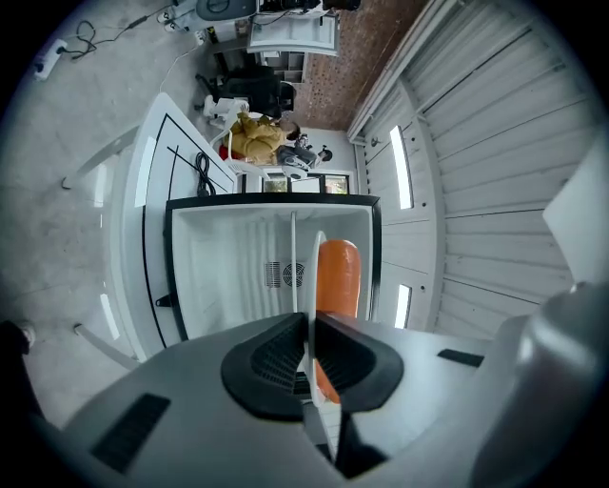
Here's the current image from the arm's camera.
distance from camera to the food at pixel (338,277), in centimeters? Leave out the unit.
11.6
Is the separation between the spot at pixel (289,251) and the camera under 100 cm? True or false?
true
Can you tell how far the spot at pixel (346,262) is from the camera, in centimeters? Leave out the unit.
11.8
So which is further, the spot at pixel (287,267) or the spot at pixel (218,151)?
spot at pixel (218,151)
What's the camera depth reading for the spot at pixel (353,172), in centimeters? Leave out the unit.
322.5
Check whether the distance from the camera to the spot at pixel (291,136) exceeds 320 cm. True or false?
false
